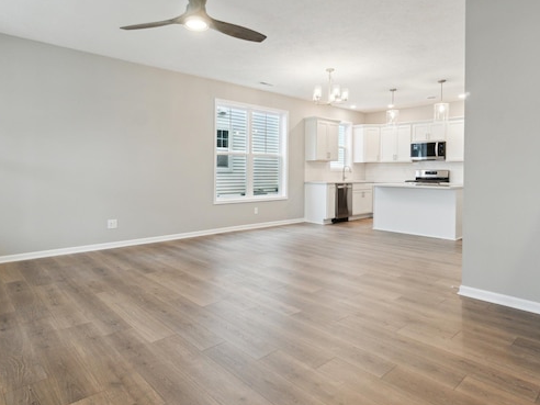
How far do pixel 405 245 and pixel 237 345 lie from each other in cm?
379

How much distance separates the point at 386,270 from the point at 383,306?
1096 mm

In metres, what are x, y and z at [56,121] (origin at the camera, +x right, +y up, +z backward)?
(-2.87, 1.10, -4.31)

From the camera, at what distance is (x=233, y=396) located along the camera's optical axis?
5.70 feet

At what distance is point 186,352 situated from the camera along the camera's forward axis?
2141mm

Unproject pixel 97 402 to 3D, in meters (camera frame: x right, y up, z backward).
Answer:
(-0.86, -0.98, -1.69)

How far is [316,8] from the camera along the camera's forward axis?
3.18 metres

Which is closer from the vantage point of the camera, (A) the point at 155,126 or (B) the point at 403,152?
(A) the point at 155,126

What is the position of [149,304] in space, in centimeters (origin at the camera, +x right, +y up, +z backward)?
(-103, -87, -288)

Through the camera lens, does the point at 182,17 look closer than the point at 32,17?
Yes

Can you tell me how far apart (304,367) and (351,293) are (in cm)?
129

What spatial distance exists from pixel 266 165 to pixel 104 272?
13.1ft

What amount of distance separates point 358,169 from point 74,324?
311 inches

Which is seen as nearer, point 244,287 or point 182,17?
point 182,17

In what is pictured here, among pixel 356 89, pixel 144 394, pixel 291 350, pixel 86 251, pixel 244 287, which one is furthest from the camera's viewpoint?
pixel 356 89

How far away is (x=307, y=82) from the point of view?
234 inches

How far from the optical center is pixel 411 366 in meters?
2.01

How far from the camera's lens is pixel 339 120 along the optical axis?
8105mm

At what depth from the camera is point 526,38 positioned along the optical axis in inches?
104

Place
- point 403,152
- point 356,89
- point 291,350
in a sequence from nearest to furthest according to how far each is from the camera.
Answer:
point 291,350, point 356,89, point 403,152

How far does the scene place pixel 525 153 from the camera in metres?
2.72

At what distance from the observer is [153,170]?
5.23 meters

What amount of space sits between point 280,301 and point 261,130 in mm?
4526
